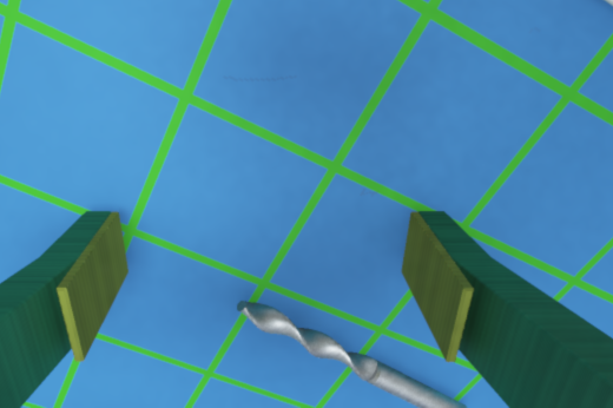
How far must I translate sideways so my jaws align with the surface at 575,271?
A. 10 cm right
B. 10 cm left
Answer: A.
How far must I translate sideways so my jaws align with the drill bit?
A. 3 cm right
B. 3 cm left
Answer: A.
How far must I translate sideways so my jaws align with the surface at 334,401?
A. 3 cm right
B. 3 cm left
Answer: A.
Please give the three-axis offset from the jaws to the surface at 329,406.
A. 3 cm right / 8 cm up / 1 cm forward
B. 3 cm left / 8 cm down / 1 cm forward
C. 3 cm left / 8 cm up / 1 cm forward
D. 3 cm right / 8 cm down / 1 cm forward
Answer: D.
